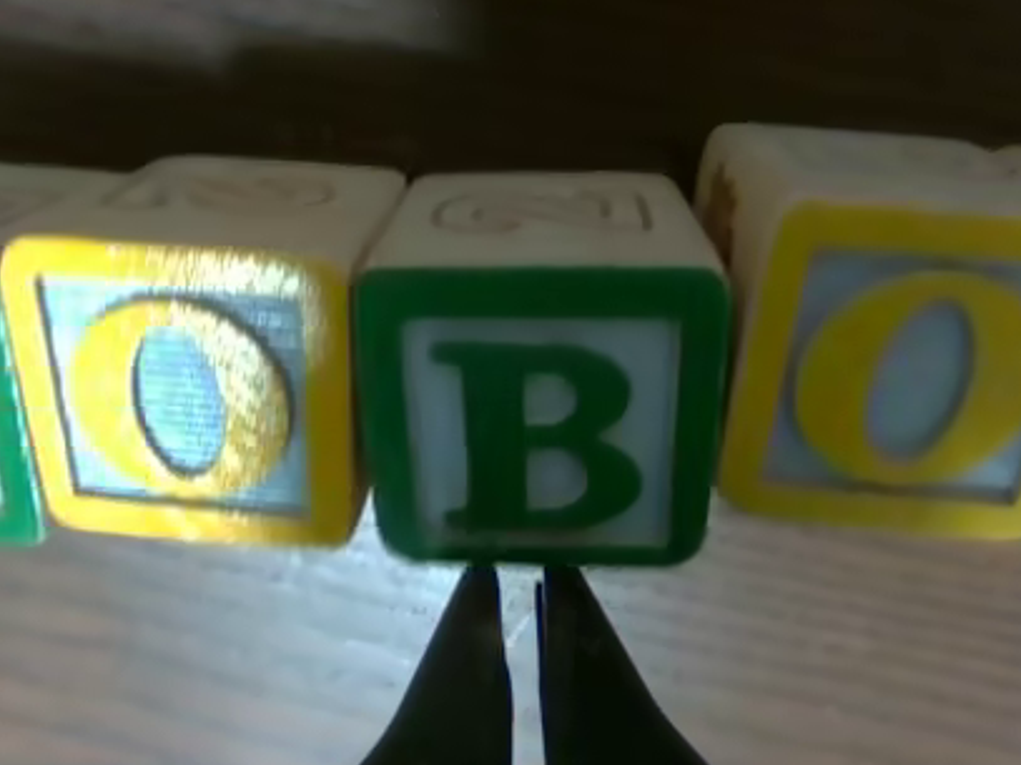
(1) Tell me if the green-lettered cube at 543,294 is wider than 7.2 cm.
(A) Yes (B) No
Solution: B
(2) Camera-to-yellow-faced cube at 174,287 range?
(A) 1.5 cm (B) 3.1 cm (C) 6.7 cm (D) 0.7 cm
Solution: C
